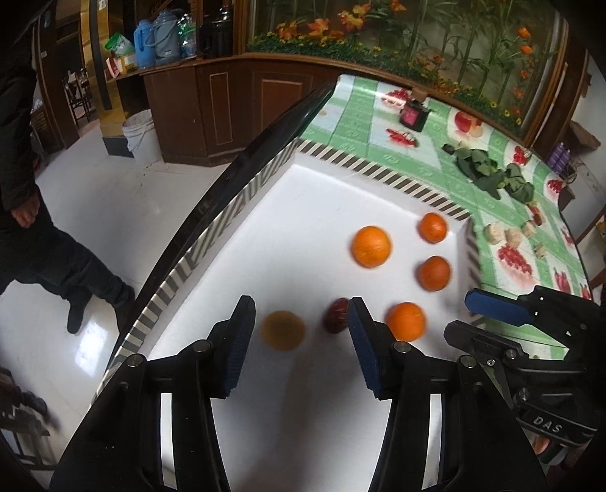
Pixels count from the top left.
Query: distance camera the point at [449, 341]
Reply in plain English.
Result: The point at [449, 341] sits about 11.6 cm away.
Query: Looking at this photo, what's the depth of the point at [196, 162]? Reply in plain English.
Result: The point at [196, 162] sits about 140.0 cm away.
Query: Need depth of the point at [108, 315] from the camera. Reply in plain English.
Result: Estimated at 75.6 cm.
